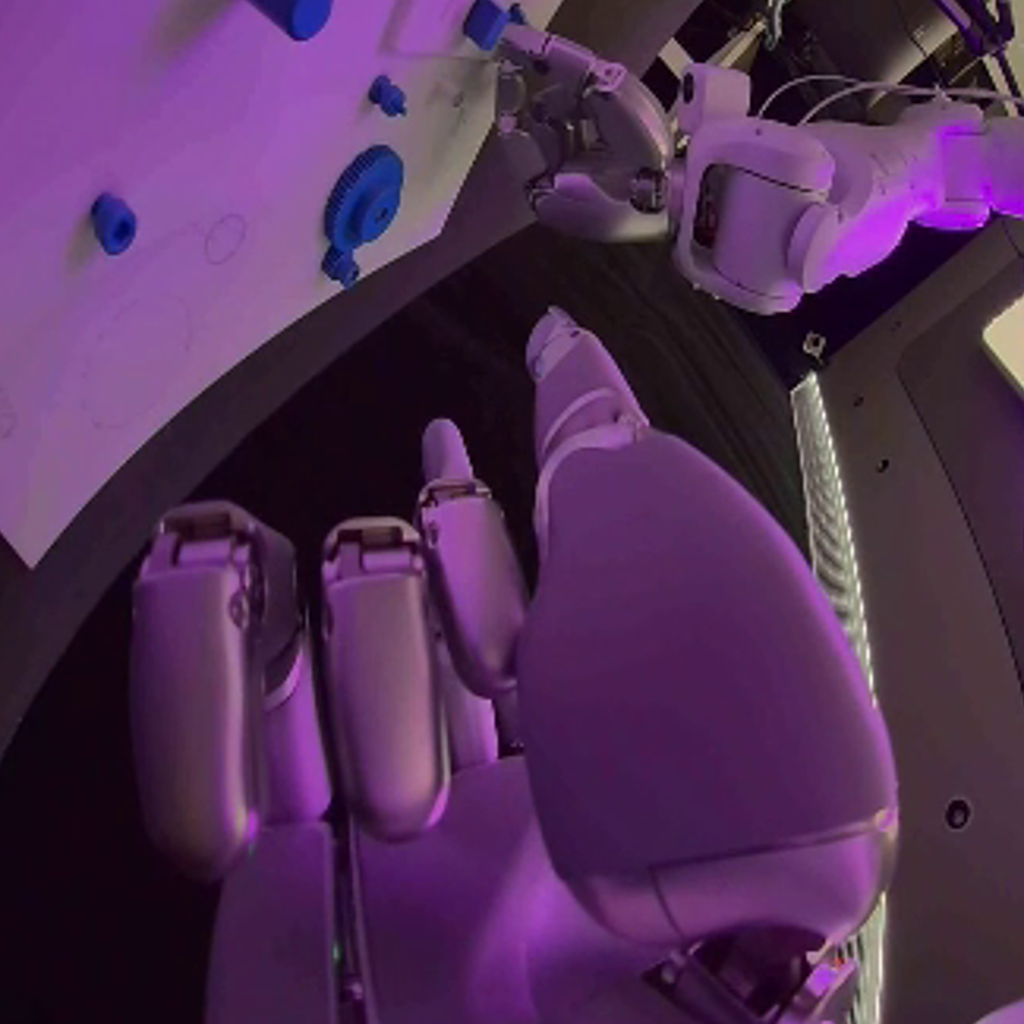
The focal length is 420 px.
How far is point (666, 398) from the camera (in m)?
1.48
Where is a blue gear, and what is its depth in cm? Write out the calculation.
Position in the image: (363, 203)
Edges: (325, 262), (395, 153)
Span in pixels = sqrt((395 - 325)^2 + (262 - 153)^2) = 130 px
Physical span: about 7.3 cm
Depth = focal length * physical span / span in pixels = 420 * 7.3 / 130 = 23.6 cm
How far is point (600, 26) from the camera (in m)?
0.33
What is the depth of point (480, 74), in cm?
24.0
